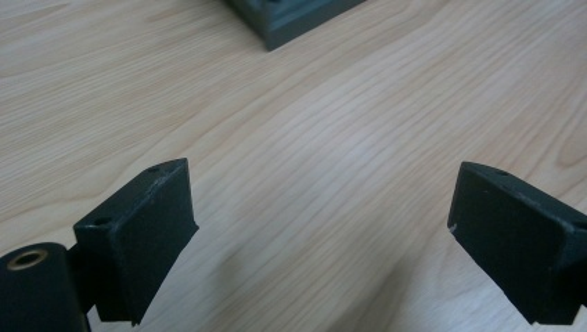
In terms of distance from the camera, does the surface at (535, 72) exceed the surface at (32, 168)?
yes
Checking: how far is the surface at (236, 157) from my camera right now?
0.140 m
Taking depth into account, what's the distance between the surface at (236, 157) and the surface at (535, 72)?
0.175 m
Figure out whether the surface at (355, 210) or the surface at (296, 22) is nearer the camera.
the surface at (355, 210)
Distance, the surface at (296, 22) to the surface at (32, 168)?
0.155 m
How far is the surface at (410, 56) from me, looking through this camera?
0.178 m
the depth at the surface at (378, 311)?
0.106 m
